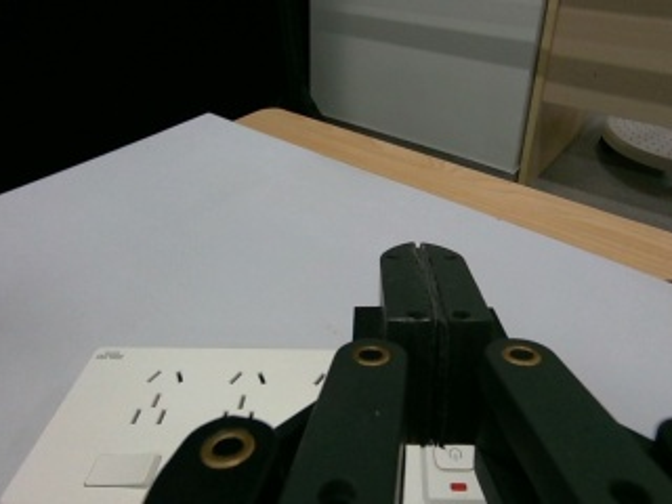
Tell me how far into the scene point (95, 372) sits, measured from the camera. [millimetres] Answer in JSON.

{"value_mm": 253}

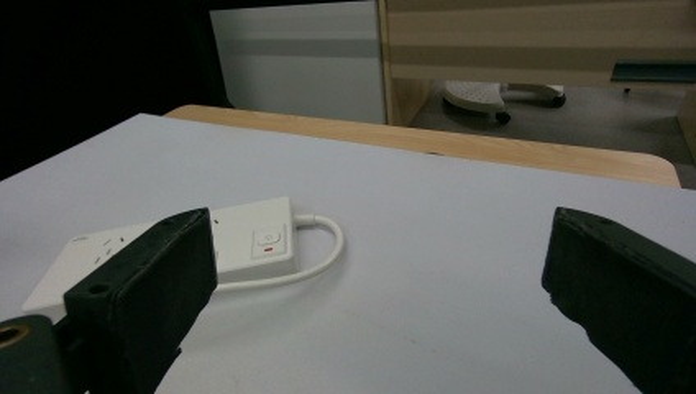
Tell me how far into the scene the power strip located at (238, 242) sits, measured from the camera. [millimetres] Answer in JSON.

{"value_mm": 301}

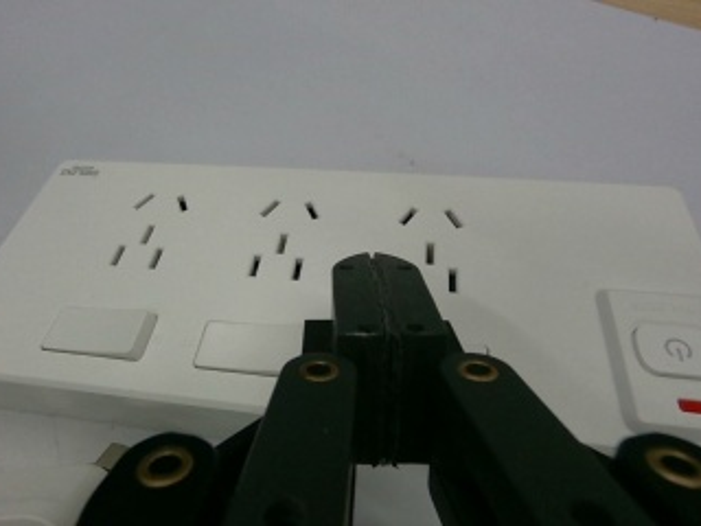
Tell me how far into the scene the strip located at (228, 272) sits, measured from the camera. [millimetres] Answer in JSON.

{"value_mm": 136}

